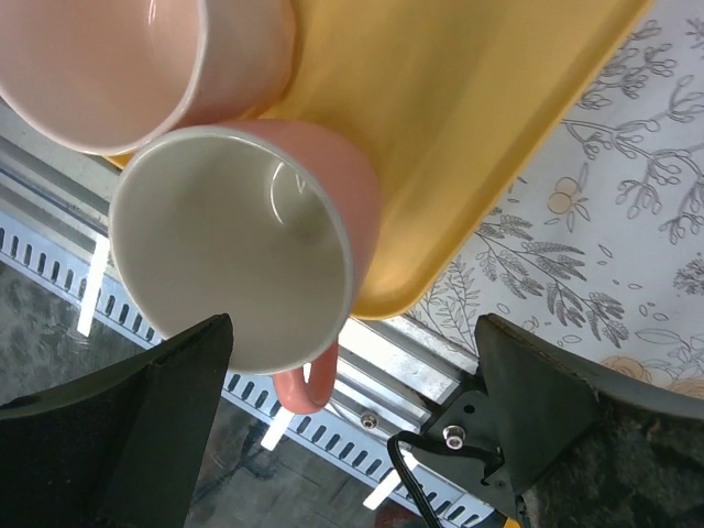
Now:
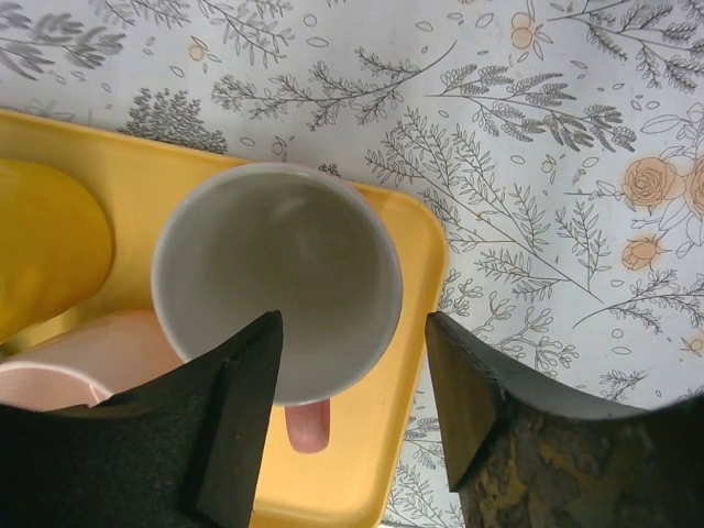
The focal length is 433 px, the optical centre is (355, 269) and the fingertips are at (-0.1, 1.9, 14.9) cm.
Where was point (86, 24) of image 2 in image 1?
out of view
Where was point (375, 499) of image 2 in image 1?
[412, 287]
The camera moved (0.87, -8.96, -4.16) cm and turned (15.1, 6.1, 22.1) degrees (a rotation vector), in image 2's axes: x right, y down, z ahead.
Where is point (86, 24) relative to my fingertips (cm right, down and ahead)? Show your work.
Match in image 1: out of view, so can't triangulate
Depth: about 22.2 cm
Right of the camera: about -14.1 cm
Down from the camera: about -12.7 cm
Offset = (right, down, depth) - fingertips = (-14.1, -12.7, 22.2) - (-0.1, 1.9, 14.9) = (-14.0, -14.6, 7.3) cm
Is that point where the fingertips would close? no
